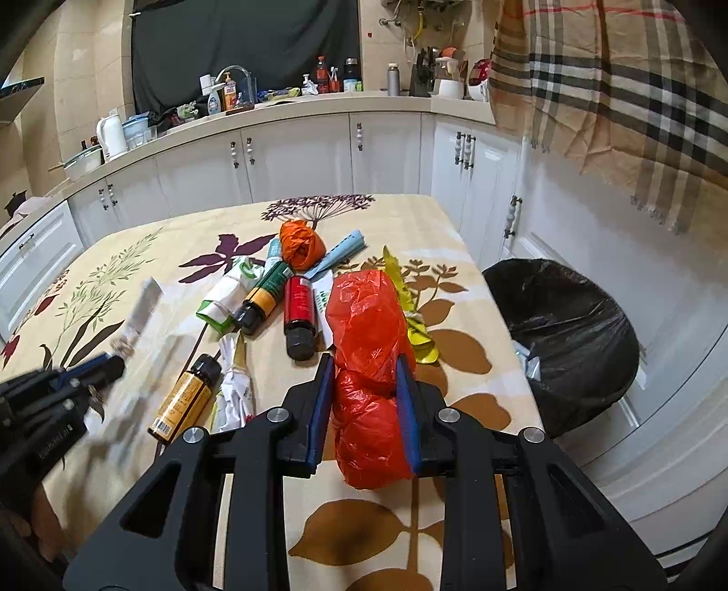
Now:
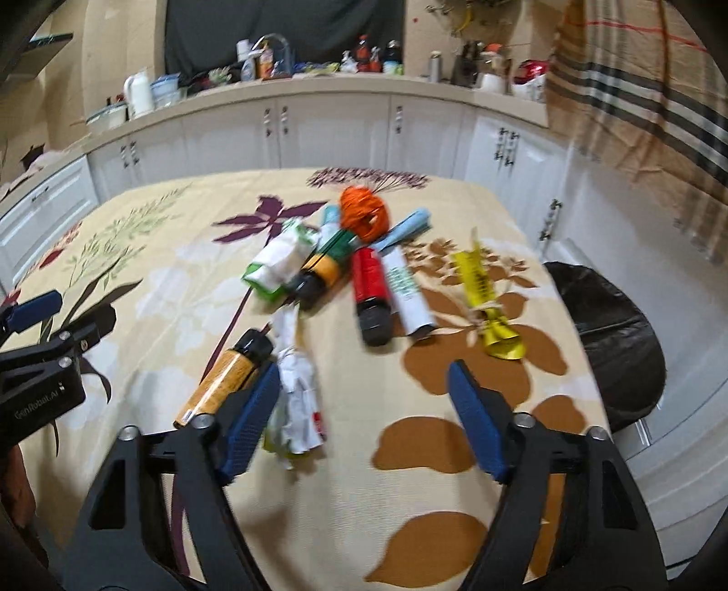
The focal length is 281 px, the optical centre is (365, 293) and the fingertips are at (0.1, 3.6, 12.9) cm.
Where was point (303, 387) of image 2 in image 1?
[239, 397]
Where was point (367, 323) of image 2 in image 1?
[291, 342]
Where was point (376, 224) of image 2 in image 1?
[308, 253]
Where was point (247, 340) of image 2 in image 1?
[200, 363]
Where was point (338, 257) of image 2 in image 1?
[271, 289]
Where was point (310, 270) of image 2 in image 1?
[250, 301]
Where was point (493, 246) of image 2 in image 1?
[426, 256]
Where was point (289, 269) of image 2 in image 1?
[235, 302]
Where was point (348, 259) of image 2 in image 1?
[282, 288]
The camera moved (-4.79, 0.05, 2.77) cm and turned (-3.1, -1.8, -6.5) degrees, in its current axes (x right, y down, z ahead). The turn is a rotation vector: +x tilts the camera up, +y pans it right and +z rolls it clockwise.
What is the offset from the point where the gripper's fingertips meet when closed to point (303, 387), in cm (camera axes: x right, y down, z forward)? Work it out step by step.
Same point in image 1: (239, 397)
Lens distortion: too large to triangulate
Estimated depth ≈ 12.4 cm
Right of the camera ≈ -2.9 cm
Down from the camera ≈ 4.4 cm
From the fingertips = (right, down, depth) − fingertips = (-2.9, 4.4, 12.4) − (0.1, 3.6, 12.9) = (-3.0, 0.8, -0.5) cm
Between the fingers? maybe
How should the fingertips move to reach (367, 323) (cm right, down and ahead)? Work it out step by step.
Same point in image 1: (291, 342)
Lens distortion: small
Corrected for the turn = (291, 342) rotated by (3.1, 1.8, 6.5) degrees = (297, 318)
Disparity in x = 297 − 367 = -70 px
Pixels from centre = 297 − 365 = -68 px
Depth = (focal length × move right − pixels from centre × move ahead) / disparity = (281 × (-4.79) − (-68) × 2.77) / (-70) = (-1345.99 − (-188.36)) / (-70) = -1157.63 / (-70) = 16.5 cm
Right of the camera = (x − centre x) × depth / focal length = (367 − 365) × 16.5 / 281 = 0.1 cm
Down from the camera = (y − centre y) × depth / focal length = (323 − 293) × 16.5 / 281 = 1.8 cm
From the fingertips = (right, down, depth) − fingertips = (0.1, 1.8, 16.5) − (0.1, 3.6, 12.9) = (0.0, -1.8, 3.6) cm
Between the fingers? no
